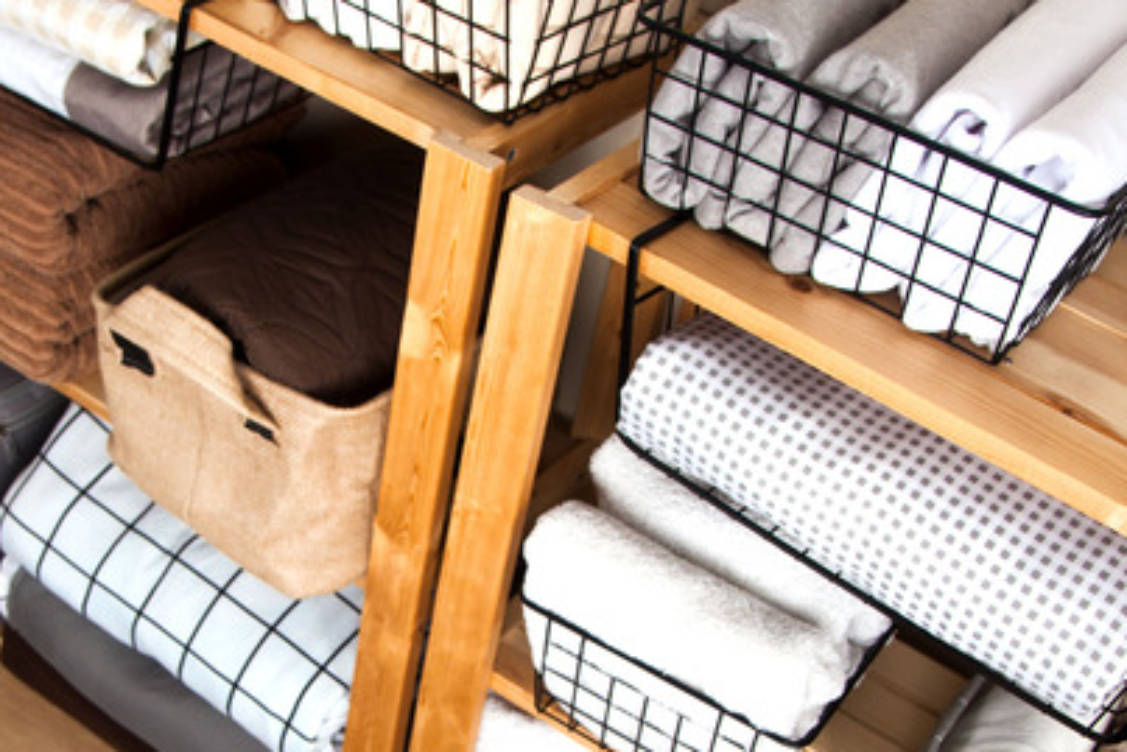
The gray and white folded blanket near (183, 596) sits 2.1 m from the camera.
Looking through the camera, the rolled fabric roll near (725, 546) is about 1.7 m away.
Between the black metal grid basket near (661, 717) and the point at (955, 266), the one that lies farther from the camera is the black metal grid basket near (661, 717).
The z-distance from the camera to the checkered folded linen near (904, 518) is 1.5 m.
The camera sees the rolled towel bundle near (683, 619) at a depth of 1.6 m.
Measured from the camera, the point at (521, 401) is 1.6 m away.
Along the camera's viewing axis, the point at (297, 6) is 1.6 m out.
